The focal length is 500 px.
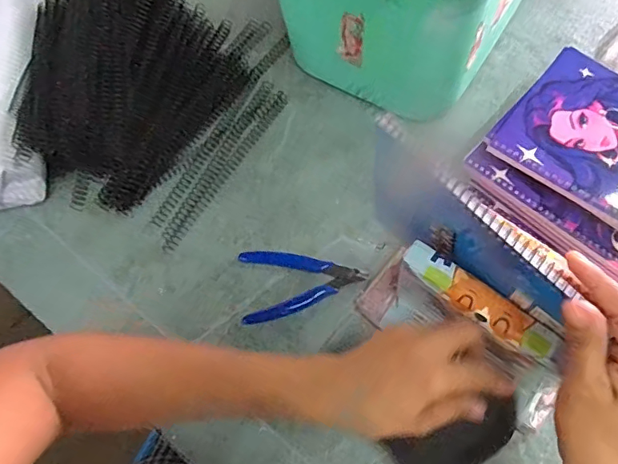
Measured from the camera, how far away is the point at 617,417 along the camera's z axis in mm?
245

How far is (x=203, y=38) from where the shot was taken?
1.982 feet

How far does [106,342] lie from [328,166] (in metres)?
0.29

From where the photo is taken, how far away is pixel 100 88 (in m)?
0.53

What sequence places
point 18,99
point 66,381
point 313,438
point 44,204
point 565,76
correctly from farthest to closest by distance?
point 44,204 → point 18,99 → point 565,76 → point 313,438 → point 66,381

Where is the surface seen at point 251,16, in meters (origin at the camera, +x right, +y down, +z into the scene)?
(-0.067, -0.264, 0.650)

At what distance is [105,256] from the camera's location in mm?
535

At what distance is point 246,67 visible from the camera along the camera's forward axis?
601 mm

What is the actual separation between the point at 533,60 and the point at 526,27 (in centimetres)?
4.8

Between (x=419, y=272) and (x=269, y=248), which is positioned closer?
(x=419, y=272)

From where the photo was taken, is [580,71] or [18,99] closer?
[580,71]

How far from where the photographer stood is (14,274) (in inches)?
21.70

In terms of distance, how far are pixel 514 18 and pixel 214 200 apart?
0.42 meters

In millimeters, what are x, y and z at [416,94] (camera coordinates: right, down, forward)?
(114, -143, 525)

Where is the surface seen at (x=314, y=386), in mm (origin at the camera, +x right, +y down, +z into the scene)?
(4, 102, 322)

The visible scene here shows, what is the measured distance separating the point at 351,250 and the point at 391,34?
205mm

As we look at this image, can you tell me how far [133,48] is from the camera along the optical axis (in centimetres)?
55.5

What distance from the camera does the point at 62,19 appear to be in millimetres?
570

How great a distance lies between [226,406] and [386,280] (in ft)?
0.61

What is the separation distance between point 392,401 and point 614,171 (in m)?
0.29

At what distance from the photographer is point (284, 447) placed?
418mm

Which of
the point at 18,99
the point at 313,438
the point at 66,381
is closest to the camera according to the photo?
the point at 66,381

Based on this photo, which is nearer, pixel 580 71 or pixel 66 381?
pixel 66 381
